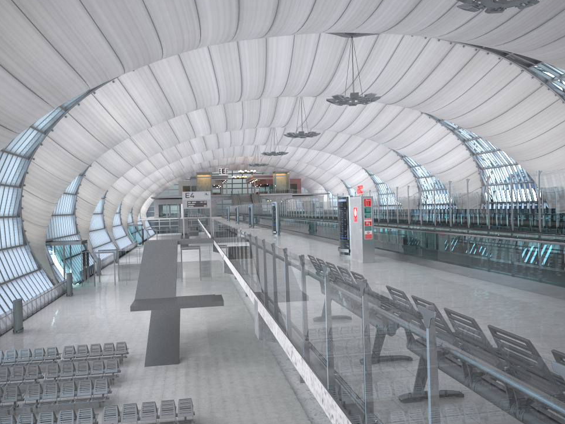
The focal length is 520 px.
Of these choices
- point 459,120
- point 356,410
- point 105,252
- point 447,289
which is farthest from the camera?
point 459,120

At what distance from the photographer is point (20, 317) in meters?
29.1

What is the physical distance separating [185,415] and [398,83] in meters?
36.0

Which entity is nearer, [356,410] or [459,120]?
[356,410]

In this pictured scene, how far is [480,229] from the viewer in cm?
1280

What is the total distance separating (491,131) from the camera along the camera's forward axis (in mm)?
49178

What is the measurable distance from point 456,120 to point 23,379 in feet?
141

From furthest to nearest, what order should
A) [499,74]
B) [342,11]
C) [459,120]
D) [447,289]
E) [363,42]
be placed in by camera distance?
1. [459,120]
2. [499,74]
3. [363,42]
4. [342,11]
5. [447,289]

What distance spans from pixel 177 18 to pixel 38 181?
72.1 ft

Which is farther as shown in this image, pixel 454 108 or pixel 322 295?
pixel 454 108

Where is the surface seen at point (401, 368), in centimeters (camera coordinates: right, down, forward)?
(65, 85, 281)

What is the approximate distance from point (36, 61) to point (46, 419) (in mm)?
14790

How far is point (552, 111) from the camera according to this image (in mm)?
44560

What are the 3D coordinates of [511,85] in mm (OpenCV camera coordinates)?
(19238, -10610, 43238)

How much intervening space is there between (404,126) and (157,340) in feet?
153

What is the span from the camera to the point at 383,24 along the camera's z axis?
97.4 ft

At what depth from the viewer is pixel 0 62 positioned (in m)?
21.3

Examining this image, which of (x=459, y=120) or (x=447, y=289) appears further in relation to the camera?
(x=459, y=120)

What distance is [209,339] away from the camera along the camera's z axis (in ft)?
86.4

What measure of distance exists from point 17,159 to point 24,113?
1356cm

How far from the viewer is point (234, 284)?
150 feet

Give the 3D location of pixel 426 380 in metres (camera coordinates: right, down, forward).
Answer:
(0.70, 0.82, 2.51)

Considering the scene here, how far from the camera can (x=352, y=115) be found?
6160 cm
